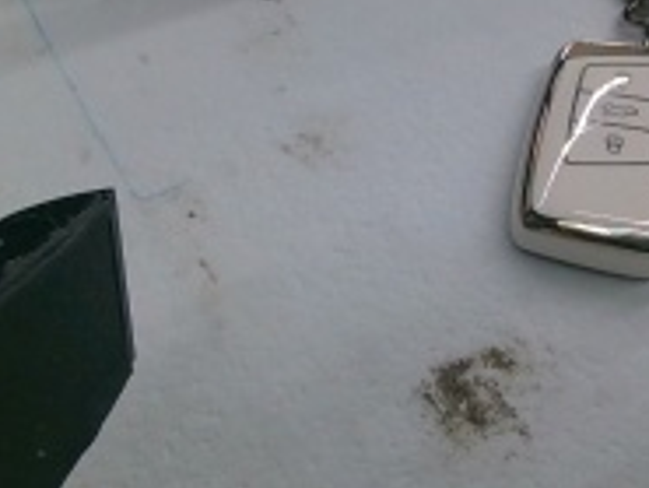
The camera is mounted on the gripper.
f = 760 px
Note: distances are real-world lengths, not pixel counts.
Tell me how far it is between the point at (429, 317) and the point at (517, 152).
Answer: The distance is about 2.1 inches.
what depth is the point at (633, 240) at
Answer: 6.4 inches.
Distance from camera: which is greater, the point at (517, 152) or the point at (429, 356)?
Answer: The point at (517, 152), it's more distant.
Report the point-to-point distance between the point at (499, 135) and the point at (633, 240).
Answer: I get 1.9 inches.
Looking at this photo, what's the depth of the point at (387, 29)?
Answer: It's about 8.5 inches away.
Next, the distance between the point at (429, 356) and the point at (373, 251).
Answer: About 1.1 inches, straight-line.
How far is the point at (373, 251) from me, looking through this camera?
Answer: The camera is 7.0 inches from the point at (373, 251).
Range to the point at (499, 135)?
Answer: It's about 7.7 inches away.
